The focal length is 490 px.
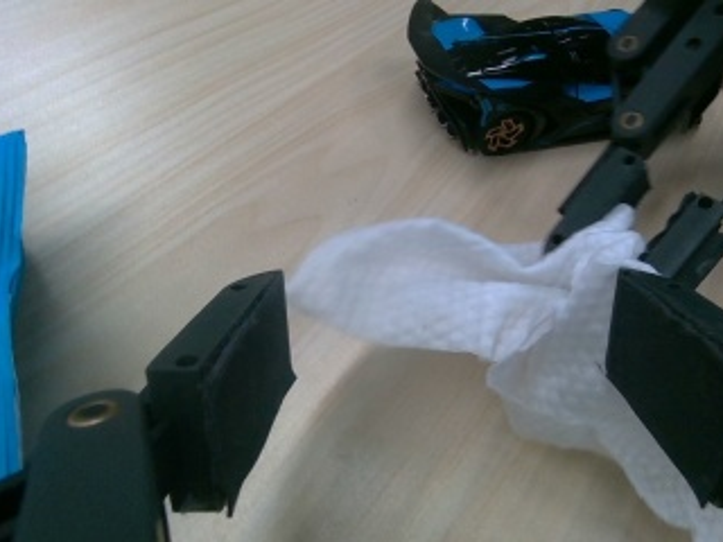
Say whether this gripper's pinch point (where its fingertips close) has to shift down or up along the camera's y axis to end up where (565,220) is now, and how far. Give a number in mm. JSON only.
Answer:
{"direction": "up", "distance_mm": 21}

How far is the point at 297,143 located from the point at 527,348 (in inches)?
5.41

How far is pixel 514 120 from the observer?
0.191 m

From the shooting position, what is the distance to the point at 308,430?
0.444 feet

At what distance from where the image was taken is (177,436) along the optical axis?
0.066 m

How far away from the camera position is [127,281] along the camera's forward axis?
160 millimetres

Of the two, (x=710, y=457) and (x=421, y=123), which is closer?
(x=710, y=457)

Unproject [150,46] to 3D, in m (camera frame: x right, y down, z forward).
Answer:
(-0.097, -0.104, 0.234)

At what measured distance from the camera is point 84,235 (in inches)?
6.66

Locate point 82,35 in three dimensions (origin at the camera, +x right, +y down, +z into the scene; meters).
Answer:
(-0.127, -0.108, 0.235)

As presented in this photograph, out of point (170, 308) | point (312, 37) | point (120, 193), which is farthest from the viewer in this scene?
point (312, 37)

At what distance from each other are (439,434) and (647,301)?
0.244 ft

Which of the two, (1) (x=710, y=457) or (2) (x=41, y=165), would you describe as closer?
(1) (x=710, y=457)

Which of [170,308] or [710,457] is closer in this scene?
[710,457]

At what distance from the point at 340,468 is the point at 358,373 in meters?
0.027

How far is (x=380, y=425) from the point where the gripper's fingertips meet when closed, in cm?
4.5

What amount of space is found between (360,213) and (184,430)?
12.5 cm

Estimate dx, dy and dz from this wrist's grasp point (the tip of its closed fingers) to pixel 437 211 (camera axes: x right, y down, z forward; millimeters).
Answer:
(10, -30, 71)

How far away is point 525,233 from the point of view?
17.9 centimetres

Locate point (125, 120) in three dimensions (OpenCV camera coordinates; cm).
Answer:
(-9.4, -6.0, 20.3)

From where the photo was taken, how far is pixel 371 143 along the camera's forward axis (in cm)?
20.4

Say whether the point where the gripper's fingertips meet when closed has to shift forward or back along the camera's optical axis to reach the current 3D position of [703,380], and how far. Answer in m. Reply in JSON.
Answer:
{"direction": "back", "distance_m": 0.047}

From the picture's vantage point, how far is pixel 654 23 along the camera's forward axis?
0.124m

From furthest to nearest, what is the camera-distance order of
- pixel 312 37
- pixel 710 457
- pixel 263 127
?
pixel 312 37
pixel 263 127
pixel 710 457

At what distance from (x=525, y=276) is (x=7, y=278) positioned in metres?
0.117

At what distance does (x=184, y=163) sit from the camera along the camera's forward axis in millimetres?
191

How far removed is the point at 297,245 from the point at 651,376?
120 millimetres
